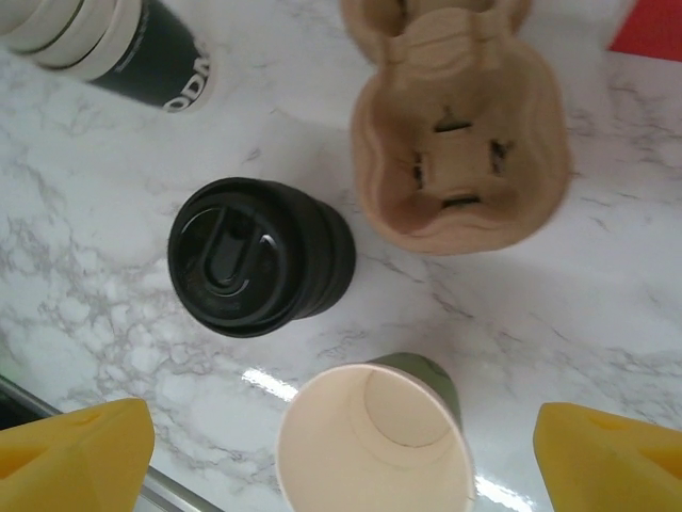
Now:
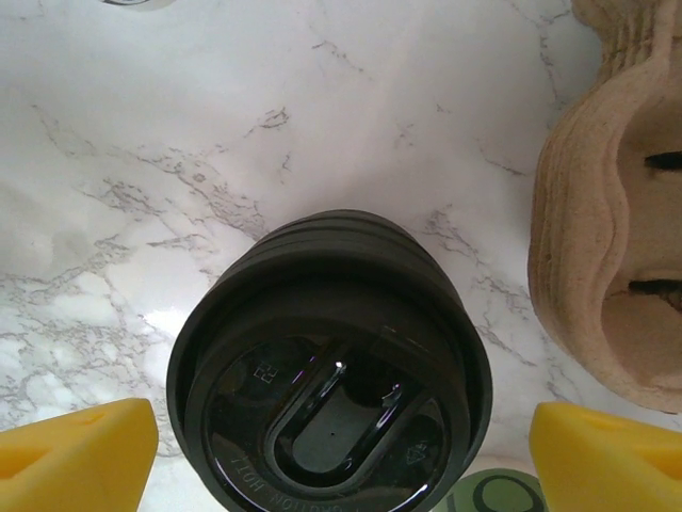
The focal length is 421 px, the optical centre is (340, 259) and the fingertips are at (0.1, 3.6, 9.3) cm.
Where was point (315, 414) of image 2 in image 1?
[218, 248]
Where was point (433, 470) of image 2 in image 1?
[276, 276]
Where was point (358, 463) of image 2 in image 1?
[240, 274]
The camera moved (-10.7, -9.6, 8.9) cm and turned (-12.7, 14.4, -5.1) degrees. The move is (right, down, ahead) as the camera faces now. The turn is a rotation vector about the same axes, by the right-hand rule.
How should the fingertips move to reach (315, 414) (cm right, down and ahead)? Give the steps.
In image 1: (218, 248)
Lens distortion: small
Without the rotation = (218, 248) rotated by (12.7, -14.4, 5.1) degrees = (90, 127)
Disparity in y = 127 − 414 = -287 px
Pixels from centre = 127 − 259 = -132 px
Depth = (focal length × move down − pixels from centre × move ahead) ÷ disparity = (421 × (-9.6) − (-132) × 8.9) ÷ (-287) = (-4041.6 − (-1174.8)) ÷ (-287) = -2866.8 ÷ (-287) = 10.0 cm
Right of the camera = (x − centre x) × depth ÷ focal length = (315 − 340) × 10.0 ÷ 421 = -0.6 cm
Down from the camera = (y − centre y) × depth ÷ focal length = (414 − 259) × 10.0 ÷ 421 = 3.7 cm
From the fingertips = (right, down, depth) − fingertips = (-0.6, 3.7, 10.0) − (0.1, 3.6, 9.3) = (-0.7, 0.1, 0.7) cm
Between the fingers? maybe
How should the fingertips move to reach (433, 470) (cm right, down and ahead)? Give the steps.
In image 1: (276, 276)
Lens distortion: small
Without the rotation = (276, 276) rotated by (12.7, -14.4, 5.1) degrees = (161, 168)
Disparity in y = 168 − 470 = -302 px
Pixels from centre = 168 − 259 = -91 px
Depth = (focal length × move down − pixels from centre × move ahead) ÷ disparity = (421 × (-9.6) − (-91) × 8.9) ÷ (-302) = (-4041.6 − (-809.9)) ÷ (-302) = -3231.7 ÷ (-302) = 10.7 cm
Right of the camera = (x − centre x) × depth ÷ focal length = (433 − 340) × 10.7 ÷ 421 = 2.4 cm
Down from the camera = (y − centre y) × depth ÷ focal length = (470 − 259) × 10.7 ÷ 421 = 5.4 cm
From the fingertips = (right, down, depth) − fingertips = (2.4, 5.4, 10.7) − (0.1, 3.6, 9.3) = (2.3, 1.8, 1.4) cm
Between the fingers? no
